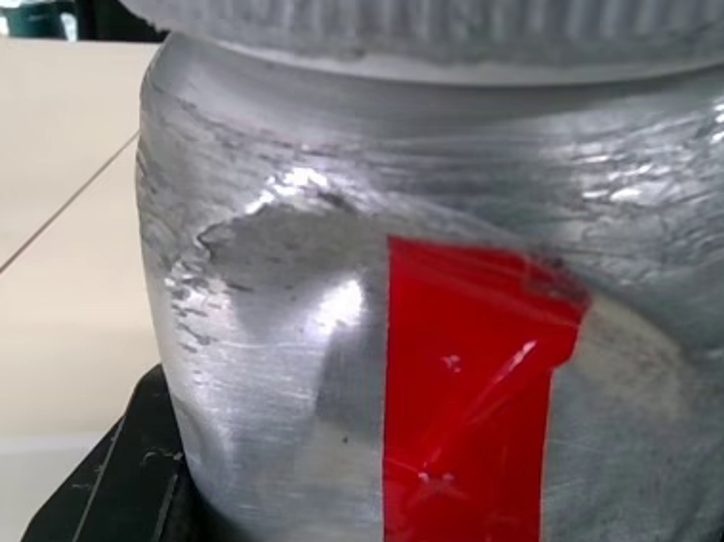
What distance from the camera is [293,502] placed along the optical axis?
0.194ft

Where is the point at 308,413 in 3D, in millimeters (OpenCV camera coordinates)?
(-4, 11, 56)

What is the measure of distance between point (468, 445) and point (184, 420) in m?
0.024

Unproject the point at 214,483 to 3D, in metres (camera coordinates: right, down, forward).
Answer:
(-0.012, 0.018, 0.062)

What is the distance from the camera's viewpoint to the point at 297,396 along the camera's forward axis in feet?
0.184

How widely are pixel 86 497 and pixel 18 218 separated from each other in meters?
0.354

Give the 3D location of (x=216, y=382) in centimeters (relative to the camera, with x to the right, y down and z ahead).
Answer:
(-1.1, 0.9, 5.8)

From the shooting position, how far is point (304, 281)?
0.055 m

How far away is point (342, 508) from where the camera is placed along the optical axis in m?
0.058

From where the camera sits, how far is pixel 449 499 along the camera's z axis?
0.183ft

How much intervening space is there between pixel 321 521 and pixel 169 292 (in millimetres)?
22

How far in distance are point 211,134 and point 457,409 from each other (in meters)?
0.027

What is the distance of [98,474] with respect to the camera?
6.5 cm

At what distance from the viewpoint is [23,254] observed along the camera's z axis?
35.2 centimetres

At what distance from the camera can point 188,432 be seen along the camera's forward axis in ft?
0.208

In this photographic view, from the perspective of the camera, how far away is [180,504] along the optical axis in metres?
0.063

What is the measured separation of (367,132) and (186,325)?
20 mm
